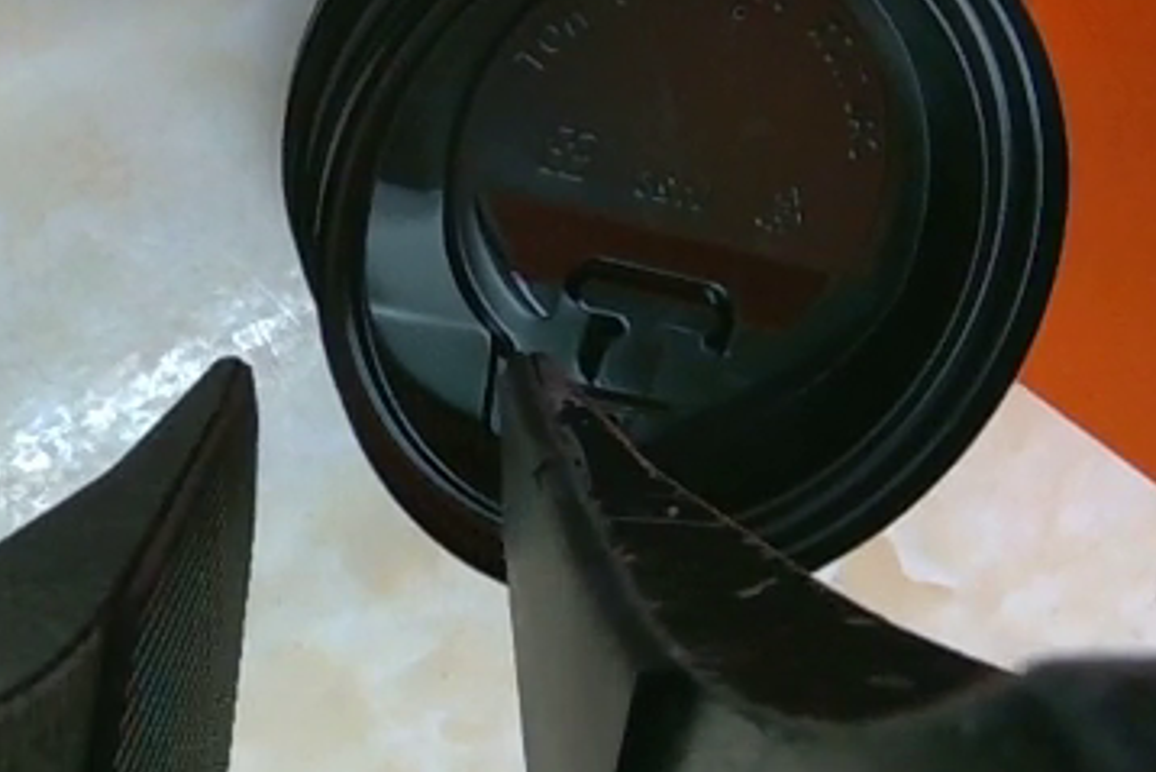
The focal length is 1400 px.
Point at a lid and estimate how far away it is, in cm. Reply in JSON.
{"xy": [673, 156], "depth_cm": 17.3}
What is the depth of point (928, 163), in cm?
18.0
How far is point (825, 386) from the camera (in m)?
0.19
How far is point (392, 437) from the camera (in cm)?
17.2
